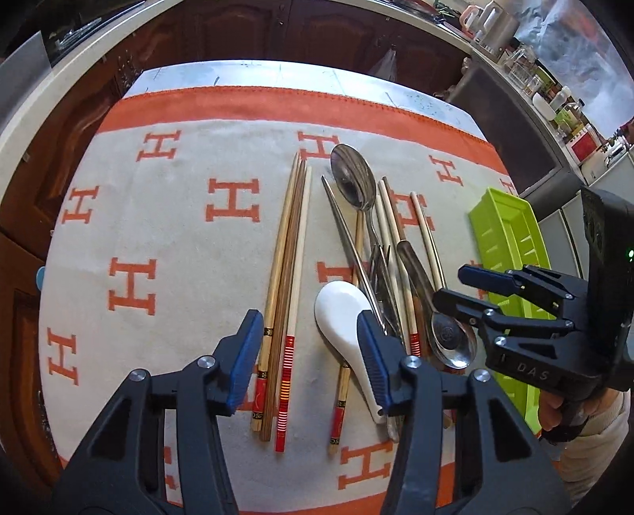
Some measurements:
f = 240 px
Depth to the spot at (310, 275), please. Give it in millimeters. The spot at (310, 275) sits 187 mm from the camera.
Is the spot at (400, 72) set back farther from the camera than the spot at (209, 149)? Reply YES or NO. YES
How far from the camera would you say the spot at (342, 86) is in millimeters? The spot at (342, 86) appears at a camera distance of 312 mm.
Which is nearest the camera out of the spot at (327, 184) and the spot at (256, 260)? In this photo, of the spot at (327, 184) and the spot at (256, 260), the one closer to the camera is the spot at (256, 260).
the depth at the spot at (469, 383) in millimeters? The range from the camera to the spot at (469, 383) is 62 mm.
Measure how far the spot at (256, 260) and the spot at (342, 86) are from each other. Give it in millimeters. The distance separating the spot at (256, 260) and the spot at (342, 86) is roughly 303 mm.
